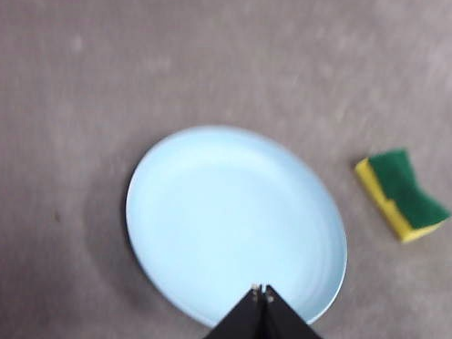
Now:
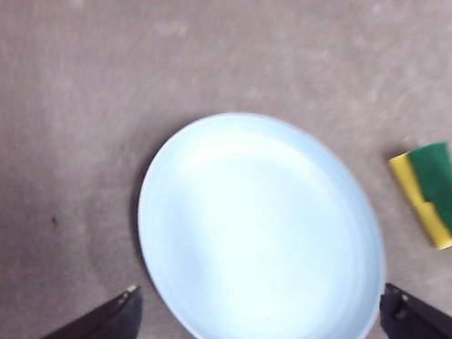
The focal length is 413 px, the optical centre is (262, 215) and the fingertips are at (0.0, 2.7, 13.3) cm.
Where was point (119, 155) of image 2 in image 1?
[111, 163]
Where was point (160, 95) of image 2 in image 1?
[148, 117]
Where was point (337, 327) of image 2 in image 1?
[305, 303]
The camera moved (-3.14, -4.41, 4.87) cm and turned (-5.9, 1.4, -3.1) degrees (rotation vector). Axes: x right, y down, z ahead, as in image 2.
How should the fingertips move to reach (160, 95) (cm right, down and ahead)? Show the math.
Same point in image 1: (148, 117)
Lens distortion: small
Without the rotation = (148, 117) rotated by (5.9, -1.4, 3.1) degrees = (140, 63)
Disparity in y = 63 - 95 = -32 px
Pixels from centre = 63 - 215 = -152 px
Depth = (focal length · move down - pixels from centre · move ahead) / disparity = (413 · (-4.41) - (-152) · 4.87) / (-32) = (-1821.33 - (-740.24)) / (-32) = -1081.09 / (-32) = 33.8 cm
Right of the camera = (x - centre x) · depth / focal length = (160 - 262) · 33.8 / 413 = -8.3 cm
Down from the camera = (y - centre y) · depth / focal length = (95 - 215) · 33.8 / 413 = -9.8 cm
From the fingertips = (right, down, depth) - fingertips = (-8.3, -9.8, 33.8) - (0.0, 2.7, 13.3) = (-8.3, -12.5, 20.5) cm
Between the fingers? no
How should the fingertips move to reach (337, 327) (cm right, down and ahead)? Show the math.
Same point in image 1: (305, 303)
Lens distortion: small
Without the rotation = (305, 303) rotated by (5.9, -1.4, 3.1) degrees = (291, 261)
Disparity in y = 261 - 327 = -66 px
Pixels from centre = 261 - 215 = 46 px
Depth = (focal length · move down - pixels from centre · move ahead) / disparity = (413 · (-4.41) - 46 · 4.87) / (-66) = (-1821.33 - 224.02) / (-66) = -2045.35 / (-66) = 31.0 cm
Right of the camera = (x - centre x) · depth / focal length = (337 - 262) · 31.0 / 413 = 5.6 cm
Down from the camera = (y - centre y) · depth / focal length = (327 - 215) · 31.0 / 413 = 8.4 cm
From the fingertips = (right, down, depth) - fingertips = (5.6, 8.4, 31.0) - (0.0, 2.7, 13.3) = (5.6, 5.7, 17.7) cm
Between the fingers? no
